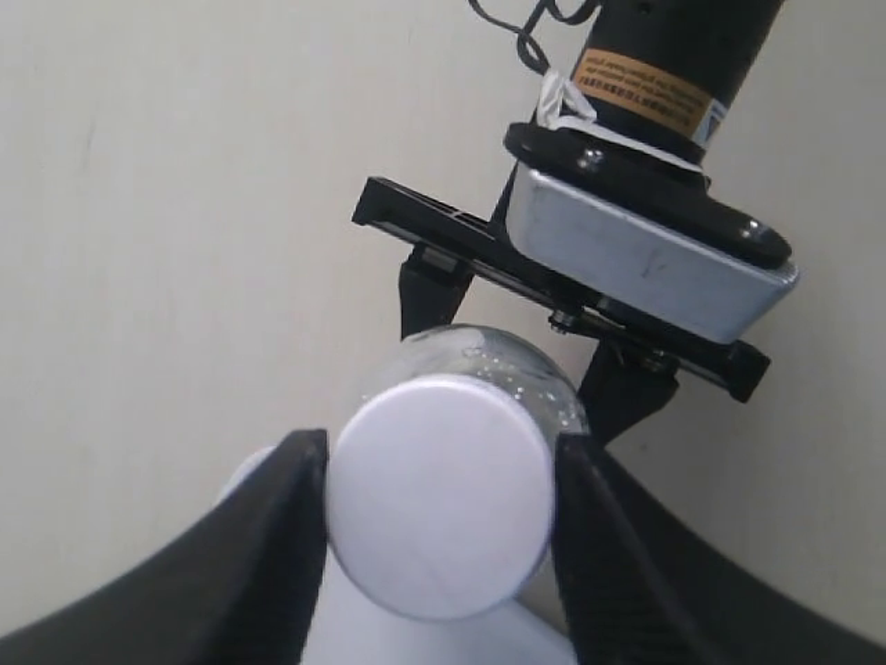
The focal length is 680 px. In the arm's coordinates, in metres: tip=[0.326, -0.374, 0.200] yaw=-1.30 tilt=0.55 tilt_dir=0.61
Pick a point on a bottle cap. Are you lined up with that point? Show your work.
Bottle cap: at (445, 499)
Where the gripper would land: (450, 483)
Error right in the picture ≈ 0.002 m
Error up in the picture ≈ -0.001 m
Picture right, in the arm's axes = (cos(yaw), sin(yaw)) = (cos(-1.30), sin(-1.30)) = (0.267, -0.964)
Picture up, in the arm's axes = (-sin(yaw), cos(yaw)) = (0.964, 0.267)
Move = error right * picture right + error up * picture up = 0.002 * (0.267, -0.964) + (-0.001) * (0.964, 0.267) = (0.000, -0.002) m
Goal = tip + move = (0.326, -0.374) + (0.000, -0.002) = (0.326, -0.376) m
Distance to move = sqrt(0.000^2 + (-0.002)^2) = 0.002 m
Lined up (within 0.02 m)? 0.002 < 0.02, so yes
